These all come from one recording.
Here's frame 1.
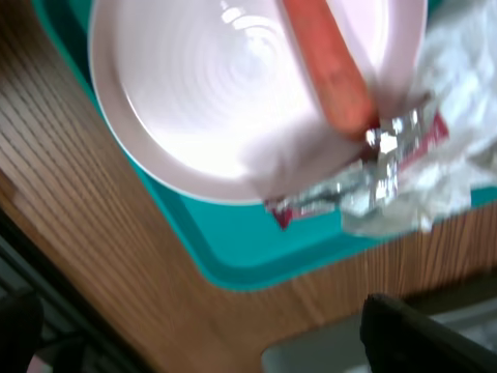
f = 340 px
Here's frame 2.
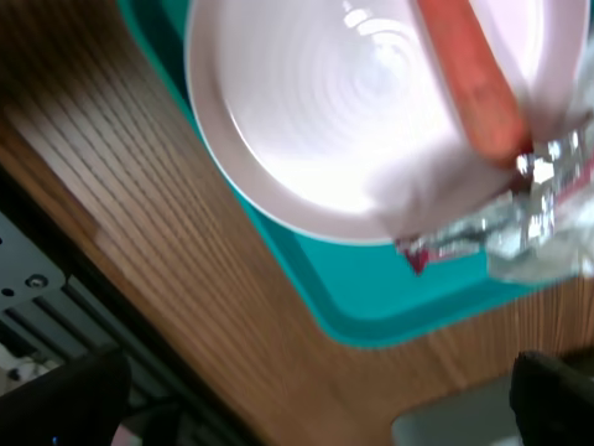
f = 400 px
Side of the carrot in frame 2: right.
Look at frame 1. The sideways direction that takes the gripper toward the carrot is right.
